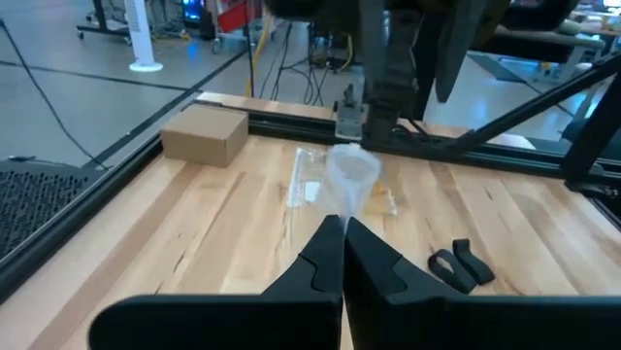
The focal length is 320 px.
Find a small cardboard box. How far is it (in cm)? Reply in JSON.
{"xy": [204, 134], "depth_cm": 47.7}
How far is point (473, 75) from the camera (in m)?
3.841
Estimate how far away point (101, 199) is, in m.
0.394
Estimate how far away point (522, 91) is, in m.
3.470
